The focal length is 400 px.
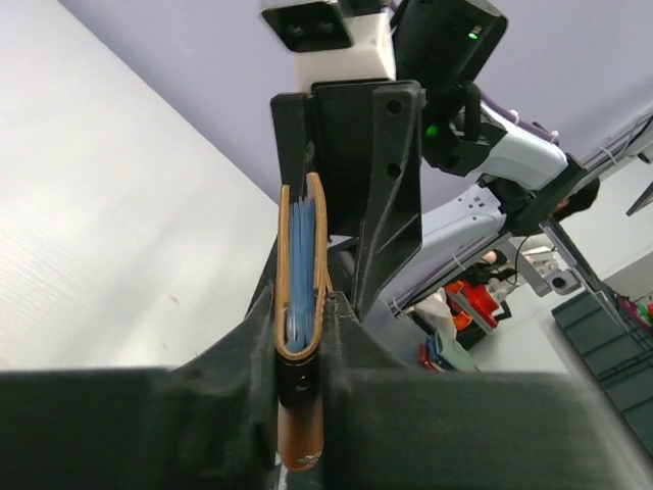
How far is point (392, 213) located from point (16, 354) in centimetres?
29.2

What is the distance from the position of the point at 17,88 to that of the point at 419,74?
472 mm

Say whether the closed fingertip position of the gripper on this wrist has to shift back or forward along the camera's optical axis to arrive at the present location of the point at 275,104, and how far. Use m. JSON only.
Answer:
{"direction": "forward", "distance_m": 0.077}

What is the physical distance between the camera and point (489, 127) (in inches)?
13.82

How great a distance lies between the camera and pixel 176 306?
43.9cm

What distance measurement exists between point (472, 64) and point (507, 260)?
0.749 m

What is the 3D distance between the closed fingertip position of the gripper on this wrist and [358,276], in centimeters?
6.1

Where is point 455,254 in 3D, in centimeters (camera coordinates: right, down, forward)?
(26.8, 1.0, 84.7)

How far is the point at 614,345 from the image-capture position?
2353 millimetres

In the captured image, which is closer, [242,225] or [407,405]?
[407,405]

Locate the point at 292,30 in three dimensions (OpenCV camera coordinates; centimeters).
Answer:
(-1.9, -11.5, 20.7)

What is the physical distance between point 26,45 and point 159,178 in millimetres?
237

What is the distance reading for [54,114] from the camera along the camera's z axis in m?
0.481

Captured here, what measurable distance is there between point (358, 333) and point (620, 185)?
315.9 cm

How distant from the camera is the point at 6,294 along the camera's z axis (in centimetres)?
31.4

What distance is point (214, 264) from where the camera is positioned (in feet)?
1.757

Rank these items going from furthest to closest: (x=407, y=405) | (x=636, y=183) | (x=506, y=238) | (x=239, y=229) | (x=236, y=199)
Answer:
(x=636, y=183) → (x=506, y=238) → (x=236, y=199) → (x=239, y=229) → (x=407, y=405)

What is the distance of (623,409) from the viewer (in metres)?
2.075

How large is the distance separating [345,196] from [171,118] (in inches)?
22.50

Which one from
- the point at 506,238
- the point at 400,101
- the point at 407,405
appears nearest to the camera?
the point at 407,405

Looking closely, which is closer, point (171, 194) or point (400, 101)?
point (400, 101)

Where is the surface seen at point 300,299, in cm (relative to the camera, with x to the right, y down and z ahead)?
(-0.9, 1.5, 12.0)

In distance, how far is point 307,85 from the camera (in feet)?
0.762

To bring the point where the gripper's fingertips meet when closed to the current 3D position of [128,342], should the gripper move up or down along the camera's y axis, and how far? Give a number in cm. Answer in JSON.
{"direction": "down", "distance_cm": 6.7}

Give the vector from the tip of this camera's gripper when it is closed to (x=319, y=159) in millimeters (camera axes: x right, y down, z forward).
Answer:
(1, -73, 91)

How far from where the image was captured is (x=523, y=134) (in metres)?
0.412
